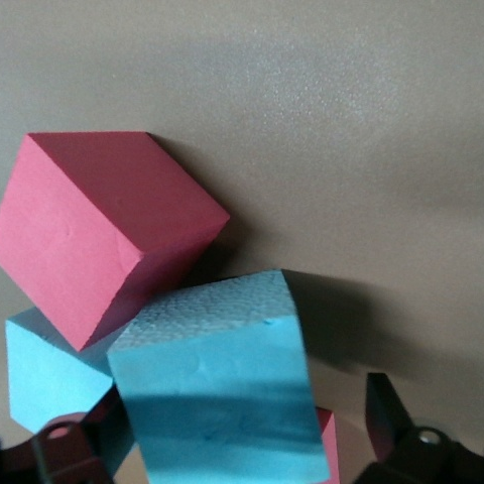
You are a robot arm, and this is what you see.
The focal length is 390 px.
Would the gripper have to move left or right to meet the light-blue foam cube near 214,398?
left
